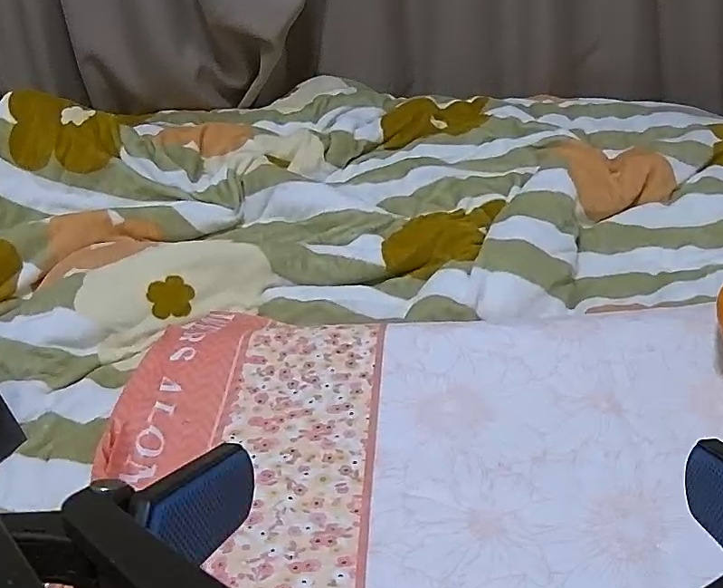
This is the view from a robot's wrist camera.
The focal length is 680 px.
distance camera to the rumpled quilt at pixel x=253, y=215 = 1.102 meters
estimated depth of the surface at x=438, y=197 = 1.081 meters
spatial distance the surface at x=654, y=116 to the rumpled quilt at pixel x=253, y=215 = 0.867 meters
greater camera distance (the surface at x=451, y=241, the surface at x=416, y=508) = the surface at x=451, y=241
